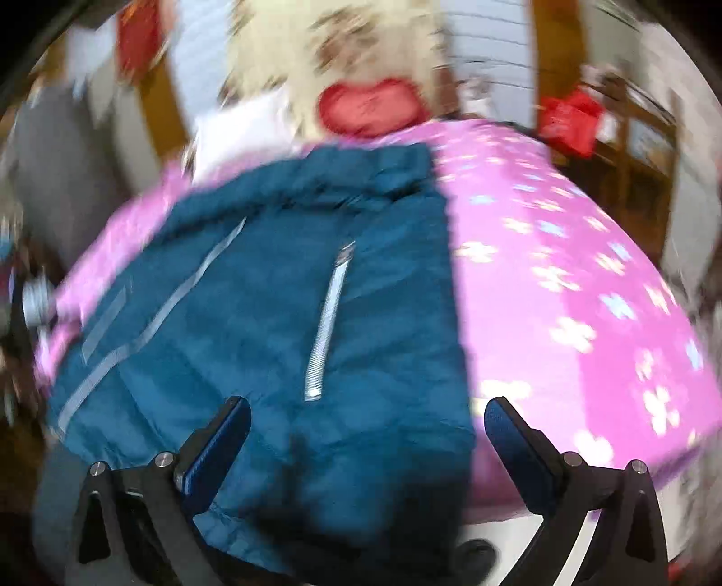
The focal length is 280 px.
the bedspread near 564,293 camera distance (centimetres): 21
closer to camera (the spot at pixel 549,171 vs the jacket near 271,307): jacket near 271,307
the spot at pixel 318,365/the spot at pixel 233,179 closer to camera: spot at pixel 318,365
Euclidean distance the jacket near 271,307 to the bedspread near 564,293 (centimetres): 27
